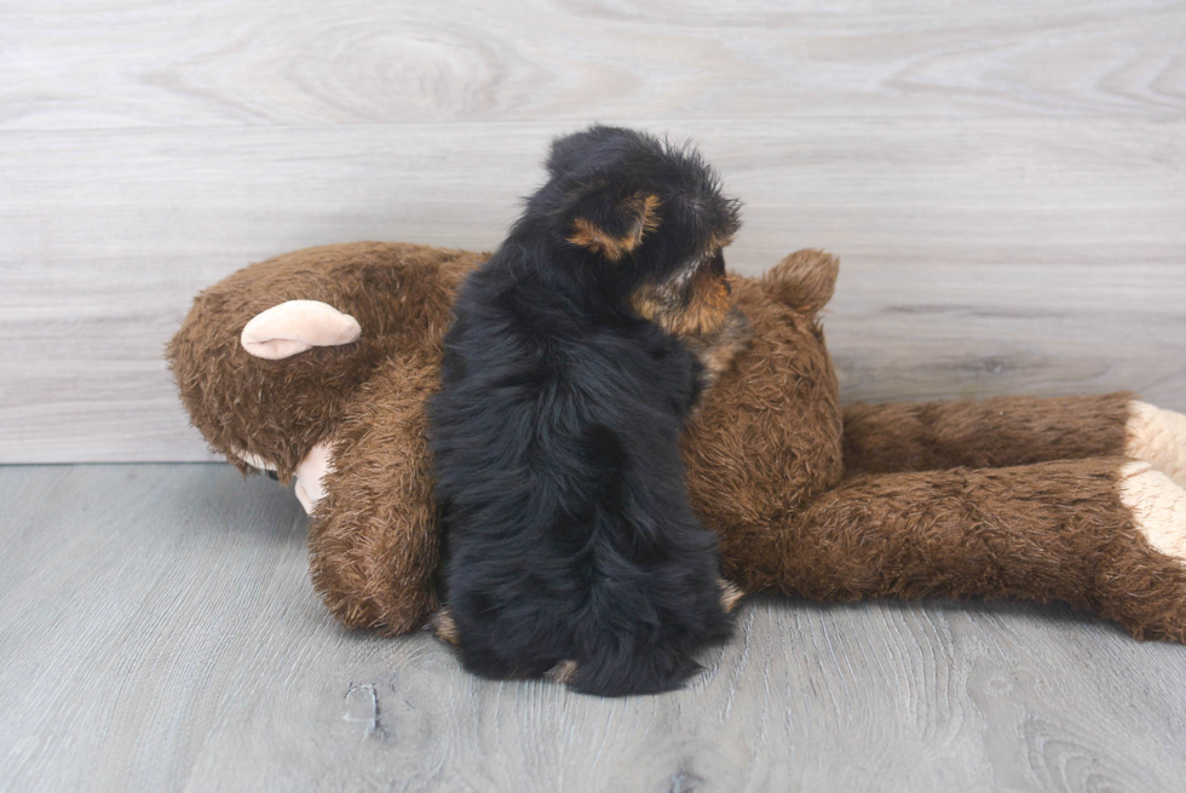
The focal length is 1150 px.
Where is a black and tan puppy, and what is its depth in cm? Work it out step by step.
Position in the image: (585, 423)
Edges: (560, 679), (614, 132)
Size in pixels = √((614 − 560)² + (679 − 132)²) = 550 px
Actual size ≈ 23.0 cm
Depth = focal length × actual size ÷ size in pixels = 1150 × 23.0 ÷ 550 = 48.1 cm
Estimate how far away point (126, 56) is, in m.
0.64
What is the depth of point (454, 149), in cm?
64.7
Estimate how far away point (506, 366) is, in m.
0.49
